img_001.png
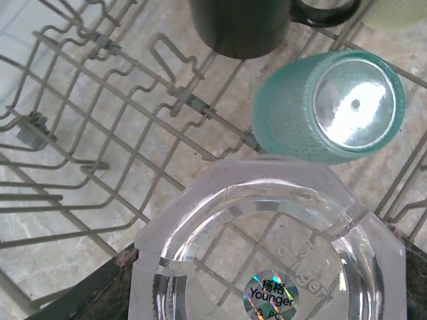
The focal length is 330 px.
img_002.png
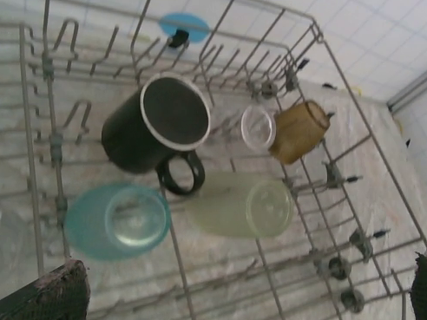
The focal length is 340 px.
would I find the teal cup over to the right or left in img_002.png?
Left.
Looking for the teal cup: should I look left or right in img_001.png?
Right.
